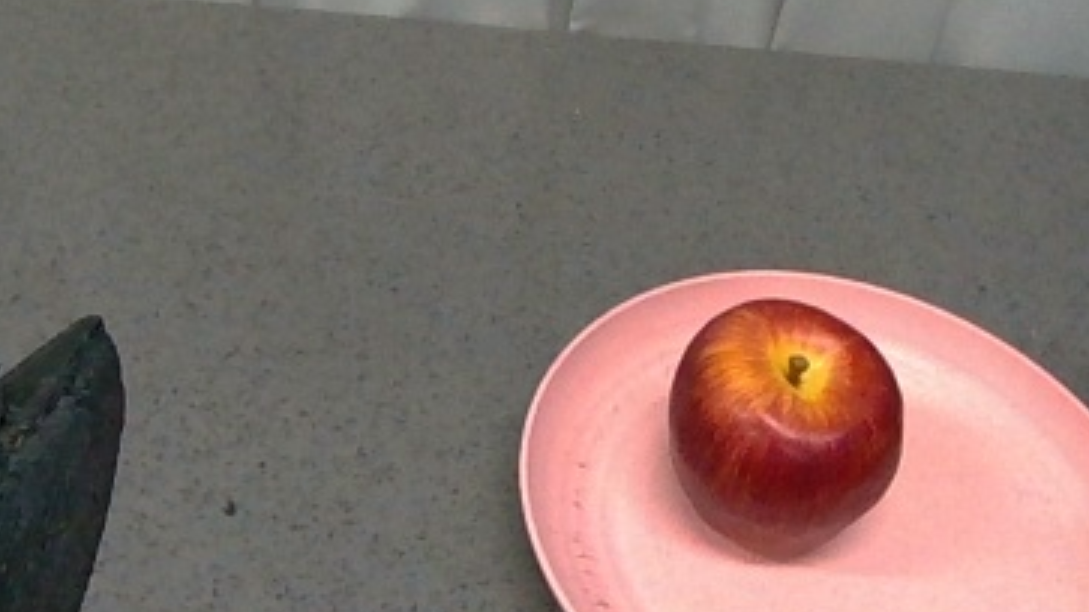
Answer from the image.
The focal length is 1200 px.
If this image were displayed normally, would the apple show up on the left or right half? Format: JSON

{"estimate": "right"}

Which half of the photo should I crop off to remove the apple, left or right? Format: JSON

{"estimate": "right"}

